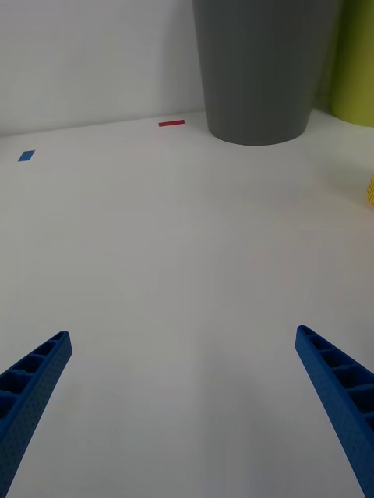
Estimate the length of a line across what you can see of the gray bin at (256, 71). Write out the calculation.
Actual size: about 15.7 cm
Opposite edges: (202, 72), (320, 72)
Size in pixels = 320 - 202 = 118 px
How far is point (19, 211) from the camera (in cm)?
36.3
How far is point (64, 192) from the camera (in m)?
0.387
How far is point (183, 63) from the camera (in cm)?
51.1
